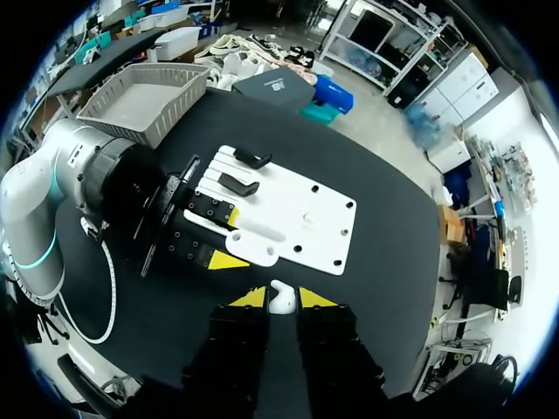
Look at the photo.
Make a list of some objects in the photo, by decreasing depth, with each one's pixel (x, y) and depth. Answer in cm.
- blue box: [328, 92], 102.9 cm
- white shoe: [225, 83], 64.1 cm
- white board with holes: [293, 216], 32.4 cm

